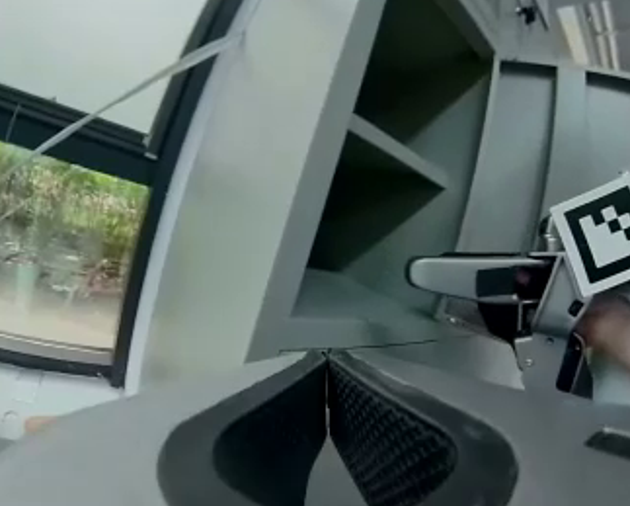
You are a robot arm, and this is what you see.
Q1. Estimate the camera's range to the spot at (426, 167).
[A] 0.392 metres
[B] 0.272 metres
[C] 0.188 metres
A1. [A]

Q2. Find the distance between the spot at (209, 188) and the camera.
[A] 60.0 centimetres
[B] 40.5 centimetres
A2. [B]

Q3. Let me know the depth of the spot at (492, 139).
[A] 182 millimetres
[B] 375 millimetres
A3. [B]

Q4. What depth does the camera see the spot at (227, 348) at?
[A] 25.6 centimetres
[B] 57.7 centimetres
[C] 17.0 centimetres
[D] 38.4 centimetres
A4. [A]

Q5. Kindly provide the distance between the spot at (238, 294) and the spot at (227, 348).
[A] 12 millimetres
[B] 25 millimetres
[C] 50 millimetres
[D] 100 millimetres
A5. [C]

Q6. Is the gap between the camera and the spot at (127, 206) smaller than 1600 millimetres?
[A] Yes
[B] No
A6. [A]

